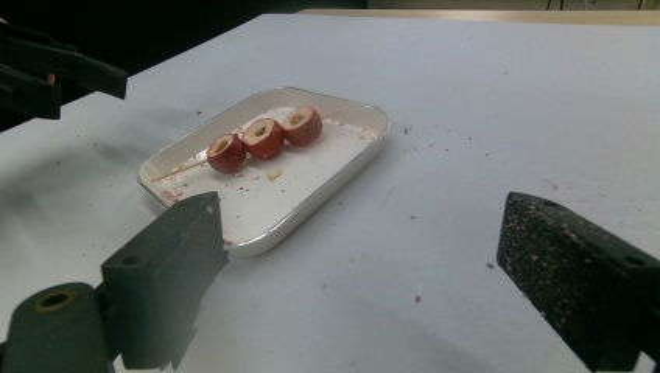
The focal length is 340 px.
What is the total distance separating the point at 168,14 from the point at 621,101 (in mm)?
1157

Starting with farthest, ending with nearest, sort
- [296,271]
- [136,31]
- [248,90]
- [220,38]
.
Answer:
[136,31] > [220,38] > [248,90] > [296,271]

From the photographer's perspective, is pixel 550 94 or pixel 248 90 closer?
pixel 550 94

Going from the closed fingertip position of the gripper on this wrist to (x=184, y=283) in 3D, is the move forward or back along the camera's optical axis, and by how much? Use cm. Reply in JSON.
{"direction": "back", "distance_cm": 4.3}

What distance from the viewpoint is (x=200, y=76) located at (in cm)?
44.1

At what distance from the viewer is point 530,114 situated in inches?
9.05

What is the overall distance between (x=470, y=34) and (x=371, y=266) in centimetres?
30.3

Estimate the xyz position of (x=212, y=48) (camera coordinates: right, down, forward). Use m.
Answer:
(-0.185, -0.221, 0.536)

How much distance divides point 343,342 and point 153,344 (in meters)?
0.094

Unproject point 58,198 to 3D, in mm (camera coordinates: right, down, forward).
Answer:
(-226, 9, 280)

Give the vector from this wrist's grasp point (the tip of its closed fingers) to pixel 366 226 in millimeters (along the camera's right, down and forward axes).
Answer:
(12, 13, 74)

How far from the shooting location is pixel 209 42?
0.570m

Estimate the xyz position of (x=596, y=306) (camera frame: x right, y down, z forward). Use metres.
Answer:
(0.052, 0.023, 0.065)

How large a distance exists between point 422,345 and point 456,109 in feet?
0.593

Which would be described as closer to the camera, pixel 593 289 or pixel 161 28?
pixel 593 289

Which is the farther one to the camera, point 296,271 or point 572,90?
point 572,90

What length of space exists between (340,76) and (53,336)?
1.078ft

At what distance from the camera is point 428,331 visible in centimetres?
13.6

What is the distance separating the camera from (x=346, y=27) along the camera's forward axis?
466 mm

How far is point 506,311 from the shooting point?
0.135 m

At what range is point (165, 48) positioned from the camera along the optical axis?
1056 mm

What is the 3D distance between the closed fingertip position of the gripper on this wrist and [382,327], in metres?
0.060

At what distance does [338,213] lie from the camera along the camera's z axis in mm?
197

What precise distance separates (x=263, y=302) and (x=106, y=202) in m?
0.176

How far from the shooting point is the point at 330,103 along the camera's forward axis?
27.2 centimetres

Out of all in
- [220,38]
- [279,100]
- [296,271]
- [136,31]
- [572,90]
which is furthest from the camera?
[136,31]

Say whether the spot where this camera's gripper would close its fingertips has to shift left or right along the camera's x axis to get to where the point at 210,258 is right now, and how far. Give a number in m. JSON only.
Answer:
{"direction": "left", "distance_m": 0.037}
